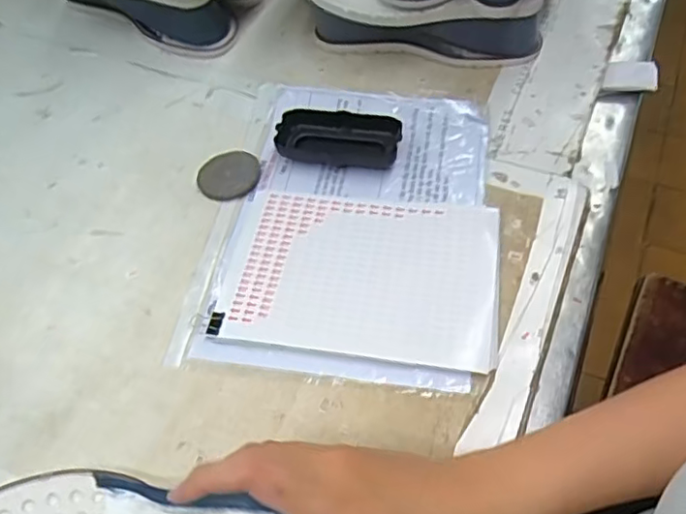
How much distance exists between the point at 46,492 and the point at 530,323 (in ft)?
1.151

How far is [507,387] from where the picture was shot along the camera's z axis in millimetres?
413

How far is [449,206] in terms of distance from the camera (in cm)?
51.2

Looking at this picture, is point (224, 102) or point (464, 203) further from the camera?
point (224, 102)

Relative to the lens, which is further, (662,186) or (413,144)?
(662,186)

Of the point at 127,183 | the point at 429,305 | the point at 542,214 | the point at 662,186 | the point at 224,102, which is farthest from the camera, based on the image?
the point at 662,186

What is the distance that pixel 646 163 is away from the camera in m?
1.577

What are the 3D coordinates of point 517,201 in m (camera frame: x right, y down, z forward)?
(0.151, -0.047, 0.513)

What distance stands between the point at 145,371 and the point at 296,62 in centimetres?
36.7

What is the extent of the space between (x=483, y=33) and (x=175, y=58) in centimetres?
32.6

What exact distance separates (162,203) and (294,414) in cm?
23.8

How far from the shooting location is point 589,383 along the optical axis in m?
1.215

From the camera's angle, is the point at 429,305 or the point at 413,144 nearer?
the point at 429,305

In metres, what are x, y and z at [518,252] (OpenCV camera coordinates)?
(0.143, -0.004, 0.482)

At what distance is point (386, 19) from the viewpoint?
58.8 cm

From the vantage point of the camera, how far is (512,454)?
339mm

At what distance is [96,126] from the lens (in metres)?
0.598

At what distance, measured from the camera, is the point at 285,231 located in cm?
50.5

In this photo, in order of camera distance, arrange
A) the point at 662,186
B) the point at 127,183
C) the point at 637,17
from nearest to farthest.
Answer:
the point at 127,183, the point at 637,17, the point at 662,186

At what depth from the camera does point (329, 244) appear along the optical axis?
496 mm

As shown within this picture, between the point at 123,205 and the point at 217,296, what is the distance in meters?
0.140

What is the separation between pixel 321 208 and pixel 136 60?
29.7 cm

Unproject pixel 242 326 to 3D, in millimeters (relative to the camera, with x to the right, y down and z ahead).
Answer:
(-75, 53, 453)
